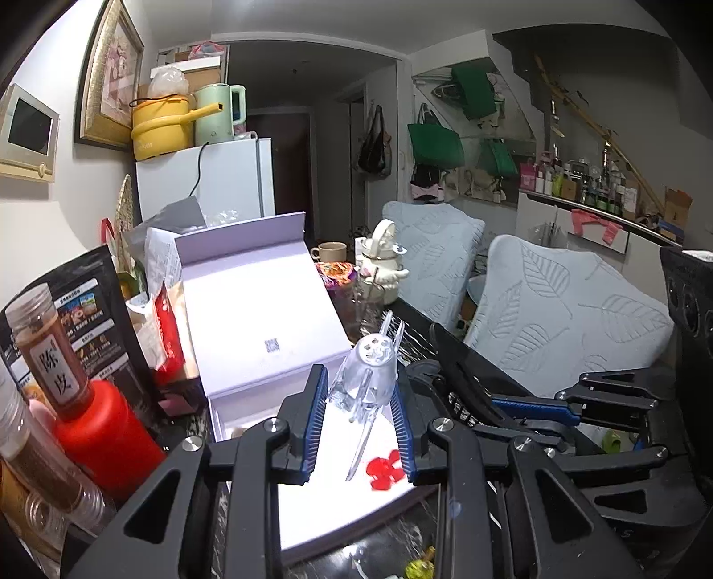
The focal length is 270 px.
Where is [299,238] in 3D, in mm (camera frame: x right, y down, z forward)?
(-99, -113, 478)

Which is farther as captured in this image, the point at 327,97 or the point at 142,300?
the point at 327,97

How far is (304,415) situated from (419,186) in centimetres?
201.2

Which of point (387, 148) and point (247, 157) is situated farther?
point (387, 148)

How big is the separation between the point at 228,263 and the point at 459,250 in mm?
609

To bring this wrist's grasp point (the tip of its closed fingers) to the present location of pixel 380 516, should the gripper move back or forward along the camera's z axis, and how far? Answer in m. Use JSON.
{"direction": "forward", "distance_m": 0.077}

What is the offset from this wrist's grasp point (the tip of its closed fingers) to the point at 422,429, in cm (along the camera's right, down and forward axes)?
(2.1, 0.5, -5.4)

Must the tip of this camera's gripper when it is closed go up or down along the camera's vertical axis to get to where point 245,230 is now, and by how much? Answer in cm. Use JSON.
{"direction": "up", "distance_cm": 15.0}

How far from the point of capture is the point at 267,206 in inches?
36.79

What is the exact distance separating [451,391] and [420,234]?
816 millimetres

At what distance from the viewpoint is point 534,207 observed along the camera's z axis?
4.421 feet

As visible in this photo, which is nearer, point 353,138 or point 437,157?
point 437,157

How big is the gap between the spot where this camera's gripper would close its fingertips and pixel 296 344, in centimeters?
26.5

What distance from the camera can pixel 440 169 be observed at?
1.81 metres

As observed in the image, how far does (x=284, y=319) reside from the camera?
39.4cm

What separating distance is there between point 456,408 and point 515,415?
0.04 meters

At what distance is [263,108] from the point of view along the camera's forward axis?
2861 mm

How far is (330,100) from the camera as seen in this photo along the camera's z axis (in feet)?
9.00

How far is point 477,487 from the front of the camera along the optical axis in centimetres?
5.1

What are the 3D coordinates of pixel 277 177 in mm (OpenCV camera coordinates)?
(-1068, -1709, 3400)

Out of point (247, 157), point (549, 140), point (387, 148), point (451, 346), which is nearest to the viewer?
point (451, 346)

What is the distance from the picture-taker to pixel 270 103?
2801 mm

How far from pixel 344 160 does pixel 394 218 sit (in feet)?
7.96

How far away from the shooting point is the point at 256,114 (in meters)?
2.86

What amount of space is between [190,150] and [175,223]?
47.6 cm

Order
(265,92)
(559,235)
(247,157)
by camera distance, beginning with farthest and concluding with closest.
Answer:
1. (265,92)
2. (559,235)
3. (247,157)

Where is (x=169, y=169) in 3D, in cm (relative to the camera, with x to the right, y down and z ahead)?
(-62.8, -44.8, 69.0)
